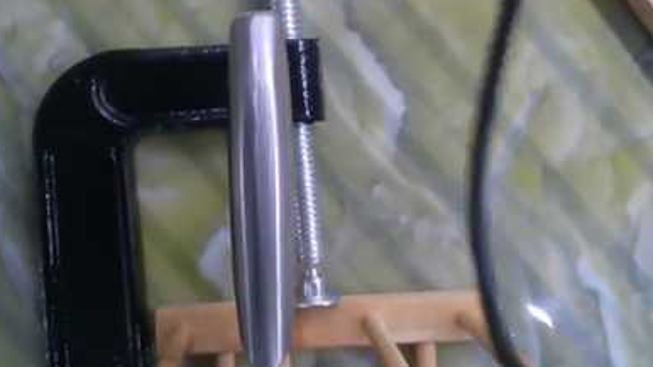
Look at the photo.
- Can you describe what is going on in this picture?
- A black clamp with a silver threaded screw is positioned over a light wooden piece with pegs, and a shiny metal handle-like object is in front of them. A dark cable hangs down on the right. The surface behind has a blurry green and white pattern.
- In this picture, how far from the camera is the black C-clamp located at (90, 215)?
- 34.3 centimetres
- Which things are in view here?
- There is a black clamp, a shiny metal handle-like object, a wooden piece with pegs and a dark cable.
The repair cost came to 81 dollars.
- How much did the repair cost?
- The repair cost 81 dollars.
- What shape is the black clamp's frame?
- Like a letter C
